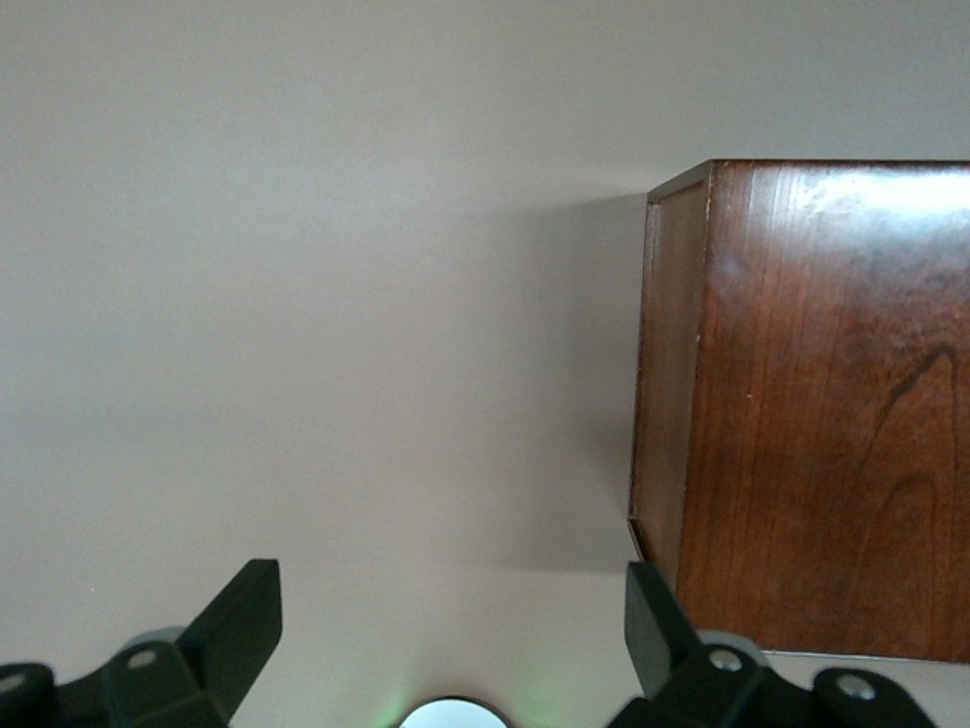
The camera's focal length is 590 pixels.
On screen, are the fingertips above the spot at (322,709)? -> yes
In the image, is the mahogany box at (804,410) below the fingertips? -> no
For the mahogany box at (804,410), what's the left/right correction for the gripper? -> 22 centimetres to the right
